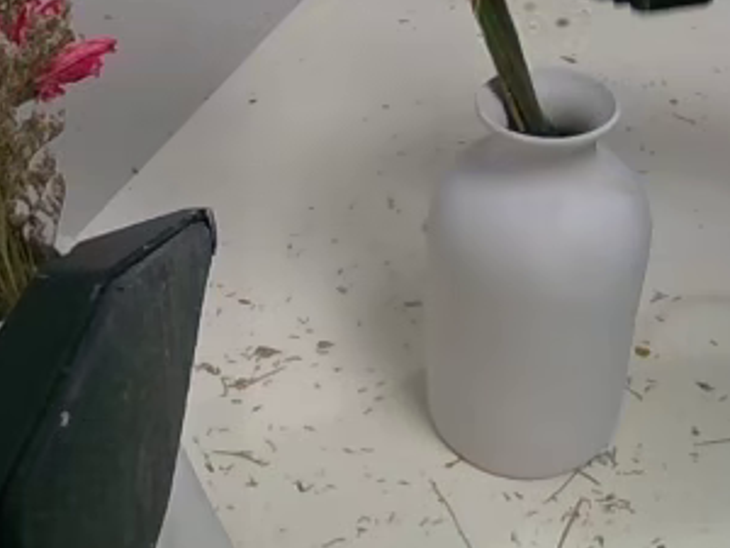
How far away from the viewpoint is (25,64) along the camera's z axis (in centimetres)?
17.2

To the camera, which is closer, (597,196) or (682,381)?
(597,196)

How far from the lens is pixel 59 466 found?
0.228 feet

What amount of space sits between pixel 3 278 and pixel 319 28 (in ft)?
1.419

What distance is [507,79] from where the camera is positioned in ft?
0.936

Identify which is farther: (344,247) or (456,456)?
(344,247)

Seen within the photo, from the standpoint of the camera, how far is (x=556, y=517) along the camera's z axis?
0.337m

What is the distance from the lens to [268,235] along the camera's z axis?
45.7 cm

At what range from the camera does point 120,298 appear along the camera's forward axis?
81 mm

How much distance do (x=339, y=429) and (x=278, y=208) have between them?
141 mm

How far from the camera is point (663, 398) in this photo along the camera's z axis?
372mm

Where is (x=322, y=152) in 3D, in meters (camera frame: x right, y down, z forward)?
(-0.022, -0.065, 0.507)

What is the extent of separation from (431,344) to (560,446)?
0.056 meters

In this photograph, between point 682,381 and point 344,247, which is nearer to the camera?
point 682,381

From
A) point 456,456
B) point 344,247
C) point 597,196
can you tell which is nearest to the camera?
point 597,196

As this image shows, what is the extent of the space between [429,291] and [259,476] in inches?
3.70

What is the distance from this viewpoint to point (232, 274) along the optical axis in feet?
1.433

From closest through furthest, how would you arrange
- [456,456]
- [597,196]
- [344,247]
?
[597,196]
[456,456]
[344,247]

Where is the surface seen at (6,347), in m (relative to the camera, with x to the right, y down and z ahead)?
(-0.026, 0.005, 0.074)

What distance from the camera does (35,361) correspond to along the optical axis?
0.236 ft

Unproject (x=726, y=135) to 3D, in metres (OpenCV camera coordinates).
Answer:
(0.197, -0.075, 0.509)

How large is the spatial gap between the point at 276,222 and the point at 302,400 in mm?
111

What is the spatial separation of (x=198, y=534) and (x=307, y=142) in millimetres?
268
